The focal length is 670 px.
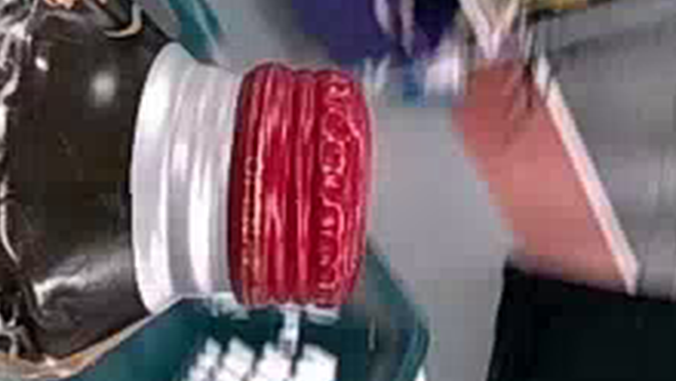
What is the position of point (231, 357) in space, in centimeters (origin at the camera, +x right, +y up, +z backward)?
(-9.0, -14.1, -56.6)

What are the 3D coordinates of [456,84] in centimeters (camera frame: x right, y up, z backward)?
(46.1, 41.8, -262.3)

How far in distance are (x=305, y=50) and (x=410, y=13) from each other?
0.36 m

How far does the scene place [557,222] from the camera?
10.378 feet

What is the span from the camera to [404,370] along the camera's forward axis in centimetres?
45.7

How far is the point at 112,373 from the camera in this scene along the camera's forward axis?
55.8cm

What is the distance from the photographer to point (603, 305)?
71.09 inches

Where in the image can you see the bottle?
(75,182)

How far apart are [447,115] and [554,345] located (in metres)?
1.16

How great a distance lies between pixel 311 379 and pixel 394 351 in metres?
0.07

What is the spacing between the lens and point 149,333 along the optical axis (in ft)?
1.92

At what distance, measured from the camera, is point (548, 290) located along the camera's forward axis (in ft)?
6.23

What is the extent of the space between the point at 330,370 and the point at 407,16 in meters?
1.44

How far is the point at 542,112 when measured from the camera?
295.7 cm

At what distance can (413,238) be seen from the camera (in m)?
2.46
